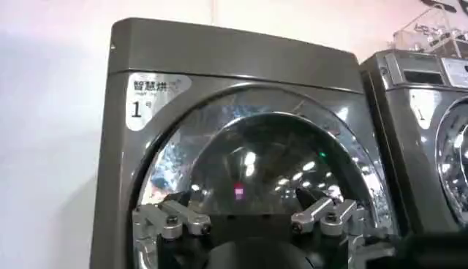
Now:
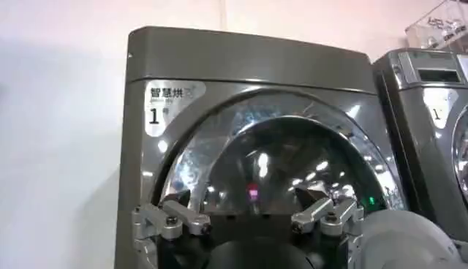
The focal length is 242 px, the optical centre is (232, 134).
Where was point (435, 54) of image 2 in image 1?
[420, 56]
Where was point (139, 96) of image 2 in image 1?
[121, 88]
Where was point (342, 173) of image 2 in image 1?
[329, 174]
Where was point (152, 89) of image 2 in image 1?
[135, 82]
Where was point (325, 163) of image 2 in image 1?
[312, 163]
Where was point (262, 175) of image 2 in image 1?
[248, 173]
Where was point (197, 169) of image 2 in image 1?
[179, 165]
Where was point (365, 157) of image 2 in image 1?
[352, 158]
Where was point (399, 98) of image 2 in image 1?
[386, 99]
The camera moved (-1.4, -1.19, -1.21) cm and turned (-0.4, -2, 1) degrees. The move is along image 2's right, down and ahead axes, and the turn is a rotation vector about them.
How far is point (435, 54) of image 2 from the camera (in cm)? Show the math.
Same point in image 1: (420, 56)
Lens distortion: small
Corrected for the turn = (420, 56) rotated by (0.4, 2, -1) degrees = (433, 48)
Parallax in y = 48 − 54 = -6 px, too small to triangulate
Depth by eye ≈ 72.6 cm
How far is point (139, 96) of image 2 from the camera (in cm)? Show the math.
Same point in image 1: (121, 88)
Lens distortion: small
Corrected for the turn = (121, 88) rotated by (0.4, 2, -1) degrees = (130, 89)
Parallax in x = 130 − 139 = -9 px, too small to triangulate
Depth by eye ≈ 49.0 cm
